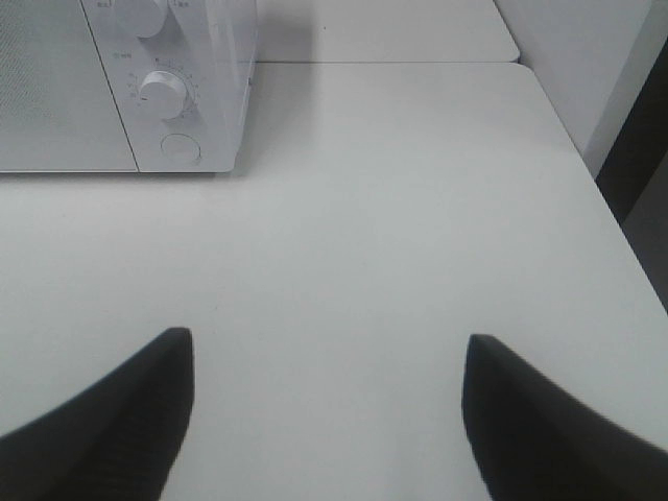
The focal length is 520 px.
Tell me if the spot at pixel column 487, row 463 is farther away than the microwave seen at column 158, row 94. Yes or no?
no
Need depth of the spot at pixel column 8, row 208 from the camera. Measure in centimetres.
49.6 centimetres
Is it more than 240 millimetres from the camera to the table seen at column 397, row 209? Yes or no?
yes
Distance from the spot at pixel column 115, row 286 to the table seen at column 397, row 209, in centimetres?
25.5 centimetres
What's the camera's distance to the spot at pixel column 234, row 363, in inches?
14.9 inches
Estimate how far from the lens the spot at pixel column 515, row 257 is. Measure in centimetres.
45.2 centimetres
